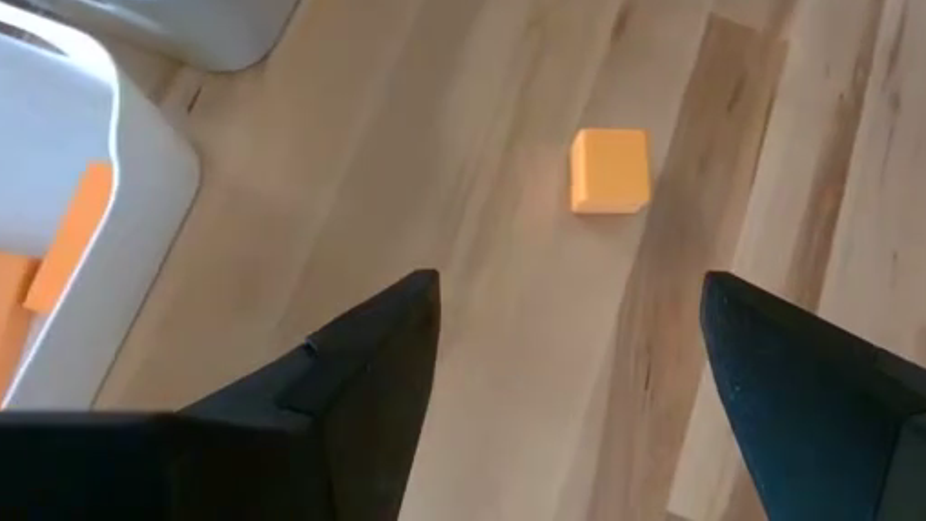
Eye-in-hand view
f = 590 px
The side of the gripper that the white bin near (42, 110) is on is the left.
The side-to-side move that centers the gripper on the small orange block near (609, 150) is 23 mm right.
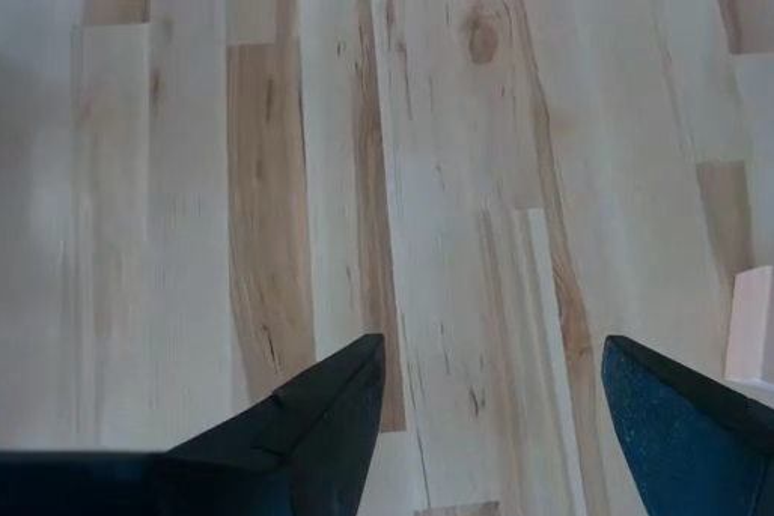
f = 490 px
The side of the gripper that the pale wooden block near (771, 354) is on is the right.
